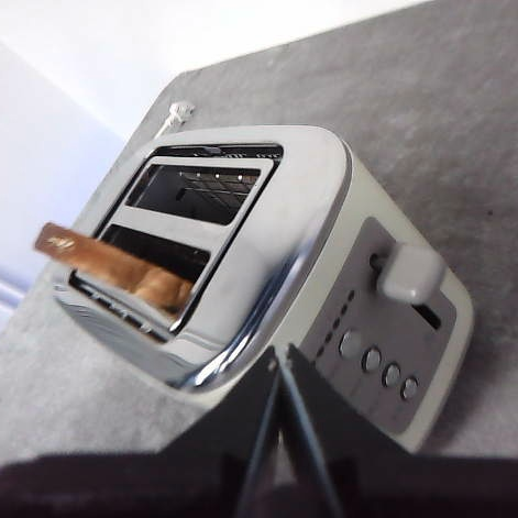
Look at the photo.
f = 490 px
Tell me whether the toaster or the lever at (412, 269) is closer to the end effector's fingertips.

the toaster

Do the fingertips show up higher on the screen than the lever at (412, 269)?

no

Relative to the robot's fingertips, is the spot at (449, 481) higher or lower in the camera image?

lower

